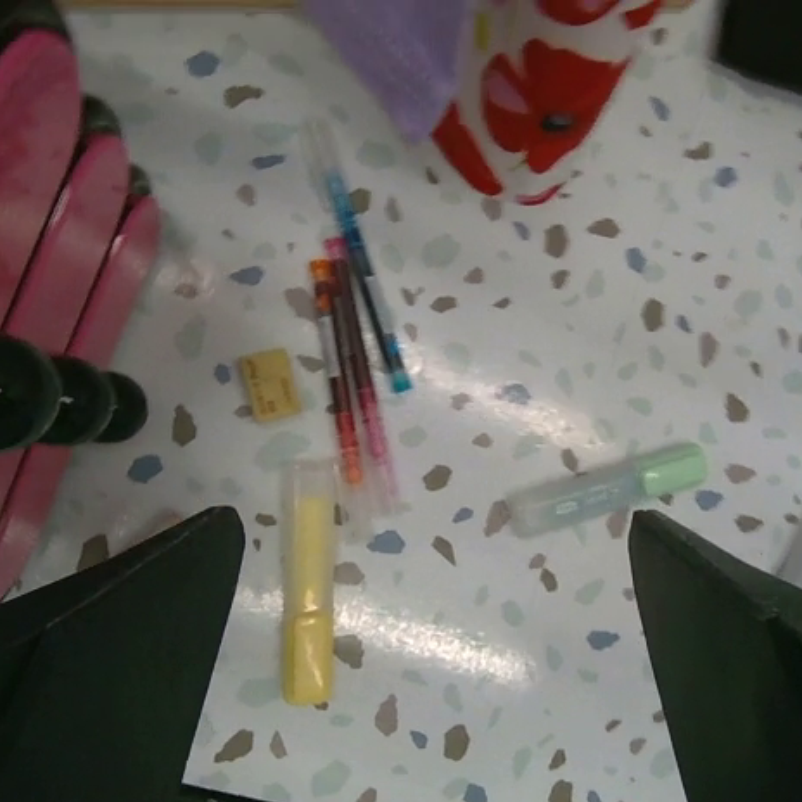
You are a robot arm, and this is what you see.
Q: How far away from the fingertips is the yellow marker seen at [308, 588]?
A) 19.2 cm
B) 11.8 cm
A: A
Q: Estimate the distance between the fingertips and the green marker seen at [605, 490].
A) 5.5 cm
B) 22.9 cm
C) 11.2 cm
D) 47.0 cm
A: B
